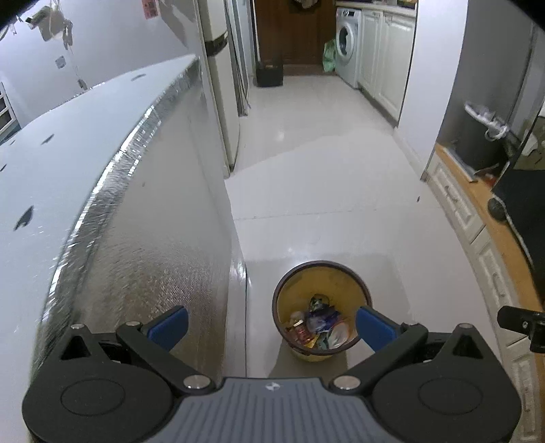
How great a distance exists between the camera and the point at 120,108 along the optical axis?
0.754 ft

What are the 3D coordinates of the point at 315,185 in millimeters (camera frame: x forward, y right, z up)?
(1224, 215, 316)

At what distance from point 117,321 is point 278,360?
2.351ft

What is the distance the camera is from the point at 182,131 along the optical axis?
29.6 centimetres

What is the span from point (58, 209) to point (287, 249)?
2.994 ft

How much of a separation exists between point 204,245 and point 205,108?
0.271m

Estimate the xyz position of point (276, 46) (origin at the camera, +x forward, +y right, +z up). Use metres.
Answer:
(2.231, 0.053, 2.307)

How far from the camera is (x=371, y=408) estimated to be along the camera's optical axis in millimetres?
49

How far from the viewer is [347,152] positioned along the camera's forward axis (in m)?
1.387

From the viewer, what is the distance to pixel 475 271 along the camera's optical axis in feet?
2.870

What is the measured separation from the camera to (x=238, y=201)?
1.186 m

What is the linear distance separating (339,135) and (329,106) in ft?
1.594

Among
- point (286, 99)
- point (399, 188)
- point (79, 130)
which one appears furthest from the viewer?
point (286, 99)

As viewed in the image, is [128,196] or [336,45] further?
[336,45]

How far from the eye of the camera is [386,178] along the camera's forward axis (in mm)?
1243

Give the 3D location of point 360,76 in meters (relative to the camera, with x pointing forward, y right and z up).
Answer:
(1.819, 0.804, 1.560)

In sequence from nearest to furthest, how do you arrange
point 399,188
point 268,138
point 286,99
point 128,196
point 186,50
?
1. point 128,196
2. point 186,50
3. point 399,188
4. point 268,138
5. point 286,99

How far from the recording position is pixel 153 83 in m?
0.269

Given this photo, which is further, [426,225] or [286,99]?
[286,99]

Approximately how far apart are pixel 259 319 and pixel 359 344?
1.181 ft

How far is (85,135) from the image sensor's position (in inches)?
8.02

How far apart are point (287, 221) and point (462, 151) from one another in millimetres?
942

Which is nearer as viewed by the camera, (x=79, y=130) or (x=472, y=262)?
(x=79, y=130)
